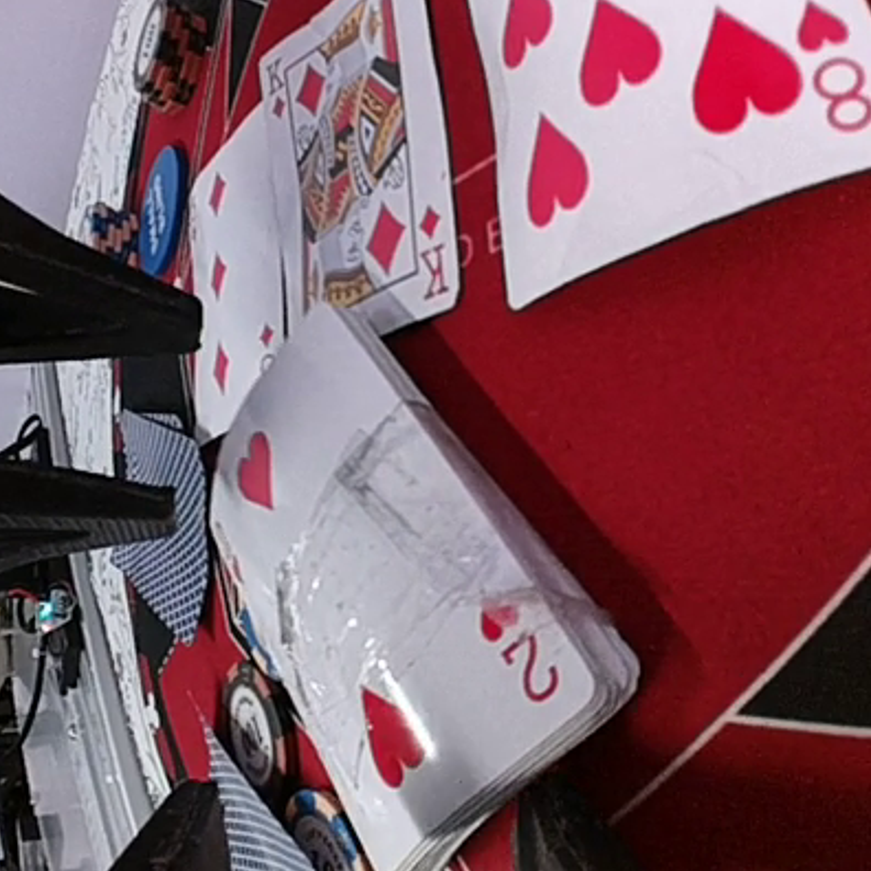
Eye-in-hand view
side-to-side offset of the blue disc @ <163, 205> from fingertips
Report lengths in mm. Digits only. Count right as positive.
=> -70
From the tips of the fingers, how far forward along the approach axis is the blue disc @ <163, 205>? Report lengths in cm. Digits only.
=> 20.0
